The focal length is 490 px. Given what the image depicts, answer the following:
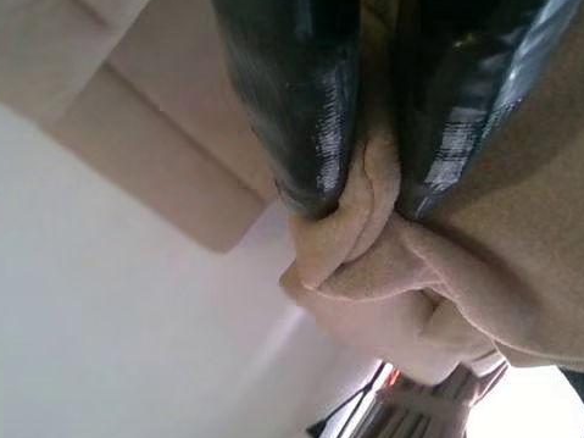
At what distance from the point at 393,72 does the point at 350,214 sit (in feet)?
0.076

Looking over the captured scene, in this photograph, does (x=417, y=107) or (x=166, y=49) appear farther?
(x=166, y=49)

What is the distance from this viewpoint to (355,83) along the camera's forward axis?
6.1cm

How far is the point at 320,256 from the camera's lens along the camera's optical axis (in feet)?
0.285

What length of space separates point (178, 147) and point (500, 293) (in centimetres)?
101.0

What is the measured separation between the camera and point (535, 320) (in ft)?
0.364

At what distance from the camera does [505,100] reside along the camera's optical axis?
61 millimetres

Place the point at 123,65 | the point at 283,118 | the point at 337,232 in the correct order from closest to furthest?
the point at 283,118 < the point at 337,232 < the point at 123,65

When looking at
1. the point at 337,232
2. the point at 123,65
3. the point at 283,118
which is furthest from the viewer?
the point at 123,65

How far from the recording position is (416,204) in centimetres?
8.5

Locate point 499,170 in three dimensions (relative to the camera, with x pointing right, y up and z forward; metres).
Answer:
(0.045, 0.011, 0.104)

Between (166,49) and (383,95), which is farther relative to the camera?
(166,49)

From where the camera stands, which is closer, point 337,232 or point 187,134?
point 337,232

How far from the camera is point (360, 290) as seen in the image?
9.5 cm

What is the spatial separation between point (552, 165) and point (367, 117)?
2.15 inches

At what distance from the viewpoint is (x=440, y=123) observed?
64mm

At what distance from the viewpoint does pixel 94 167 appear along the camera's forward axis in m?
1.043

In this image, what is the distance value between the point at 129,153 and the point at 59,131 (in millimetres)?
137

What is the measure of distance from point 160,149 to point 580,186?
101.6 centimetres

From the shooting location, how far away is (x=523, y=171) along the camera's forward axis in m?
0.103

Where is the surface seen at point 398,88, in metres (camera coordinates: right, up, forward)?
(0.015, 0.018, 0.068)

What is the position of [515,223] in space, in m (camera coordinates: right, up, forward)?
(0.050, -0.001, 0.106)

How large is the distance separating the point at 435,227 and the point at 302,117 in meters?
0.058
